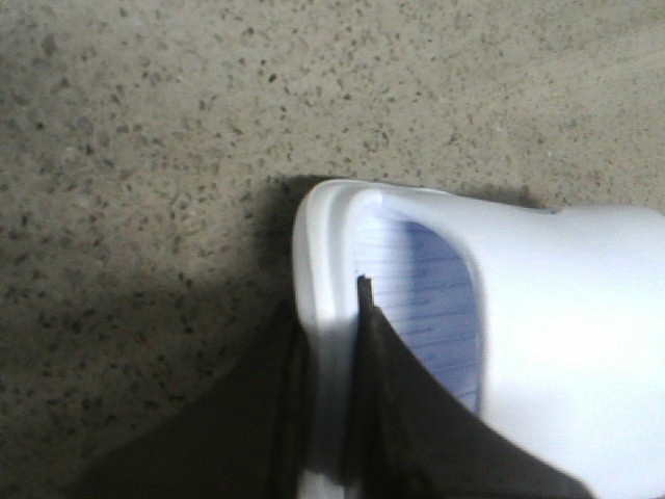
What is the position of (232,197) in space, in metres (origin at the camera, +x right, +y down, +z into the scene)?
(-0.025, -0.007, 0.127)

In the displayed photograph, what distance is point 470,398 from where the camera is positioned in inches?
6.05

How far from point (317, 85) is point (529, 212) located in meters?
0.09

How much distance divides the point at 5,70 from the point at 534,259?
146 millimetres

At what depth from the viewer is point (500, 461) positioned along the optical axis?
6.4 centimetres

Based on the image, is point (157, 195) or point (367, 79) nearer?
point (157, 195)

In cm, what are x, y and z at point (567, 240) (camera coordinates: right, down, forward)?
(7.9, 0.5, 17.2)

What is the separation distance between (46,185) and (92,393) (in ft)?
0.14

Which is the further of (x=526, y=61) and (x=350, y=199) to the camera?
(x=526, y=61)

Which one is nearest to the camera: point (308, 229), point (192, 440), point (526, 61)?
point (192, 440)

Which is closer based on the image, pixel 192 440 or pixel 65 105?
pixel 192 440

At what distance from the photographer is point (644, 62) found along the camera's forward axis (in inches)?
11.69

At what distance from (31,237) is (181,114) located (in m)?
0.04

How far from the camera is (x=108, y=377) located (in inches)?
4.20

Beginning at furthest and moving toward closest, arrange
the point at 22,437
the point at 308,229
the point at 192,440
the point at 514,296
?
the point at 514,296 → the point at 308,229 → the point at 22,437 → the point at 192,440

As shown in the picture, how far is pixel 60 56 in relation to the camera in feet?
0.35

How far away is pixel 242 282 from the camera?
127 mm

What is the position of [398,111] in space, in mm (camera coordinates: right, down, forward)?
(21, -37, 167)

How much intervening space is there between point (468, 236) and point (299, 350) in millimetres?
71

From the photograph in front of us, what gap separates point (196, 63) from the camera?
0.12 m

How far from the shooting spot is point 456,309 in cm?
16.2

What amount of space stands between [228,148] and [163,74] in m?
0.02

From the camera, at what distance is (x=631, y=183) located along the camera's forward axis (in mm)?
272
